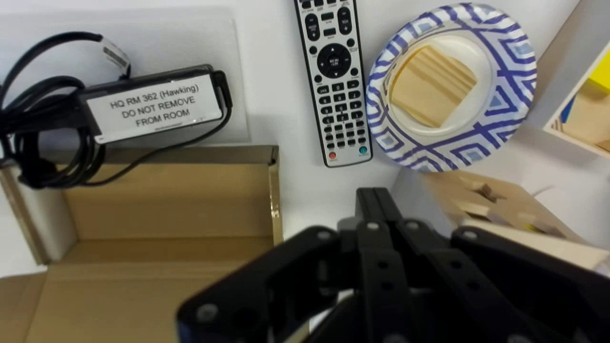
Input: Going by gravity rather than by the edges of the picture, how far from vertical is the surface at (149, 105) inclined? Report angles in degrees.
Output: 79
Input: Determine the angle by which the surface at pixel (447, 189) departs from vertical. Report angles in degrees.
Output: 4
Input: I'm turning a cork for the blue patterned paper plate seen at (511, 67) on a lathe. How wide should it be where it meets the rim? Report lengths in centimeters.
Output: 14.2
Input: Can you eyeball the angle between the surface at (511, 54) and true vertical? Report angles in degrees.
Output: 29
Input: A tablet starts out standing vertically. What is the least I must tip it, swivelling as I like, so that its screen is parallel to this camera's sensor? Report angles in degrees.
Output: 63
